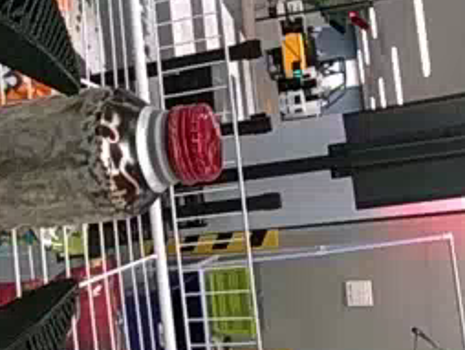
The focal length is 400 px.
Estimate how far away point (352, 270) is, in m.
1.956
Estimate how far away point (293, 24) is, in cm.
828.9
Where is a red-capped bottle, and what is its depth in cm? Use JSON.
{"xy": [61, 160], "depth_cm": 17.1}
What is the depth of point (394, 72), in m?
7.267
